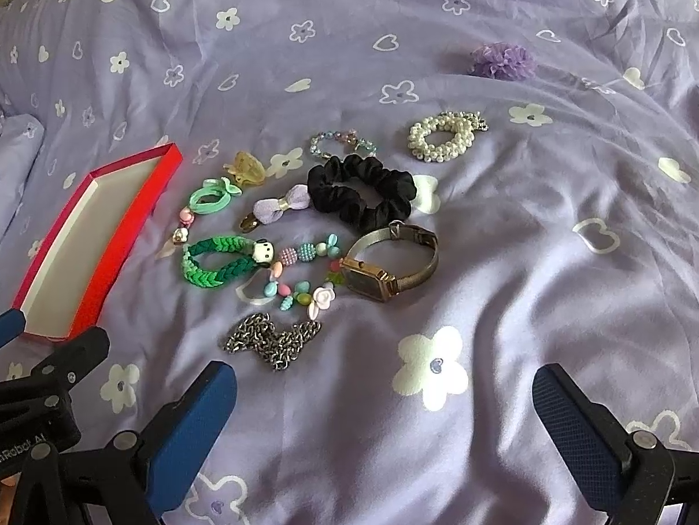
- Vertical direction only, in the image: which way is the black scrunchie from the square-faced watch, up or down?
= up
- Is the 10 centimeters finger gap wide enough to fit the square-faced watch? (Y/N)
= Y
